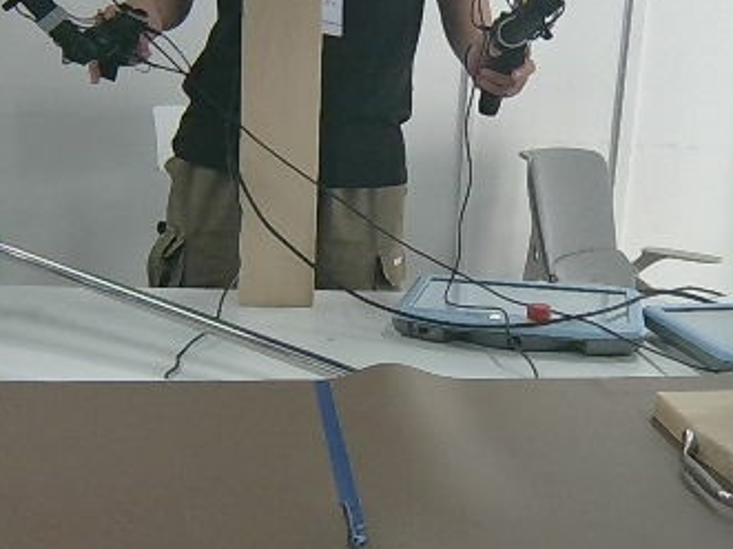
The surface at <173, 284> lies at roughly 169.0 cm from the camera.
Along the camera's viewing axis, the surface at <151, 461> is 58.3 cm out.
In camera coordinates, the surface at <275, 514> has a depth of 52.1 cm.
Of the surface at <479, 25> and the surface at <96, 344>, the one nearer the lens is the surface at <96, 344>.
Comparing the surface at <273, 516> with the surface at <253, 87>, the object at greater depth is the surface at <253, 87>.
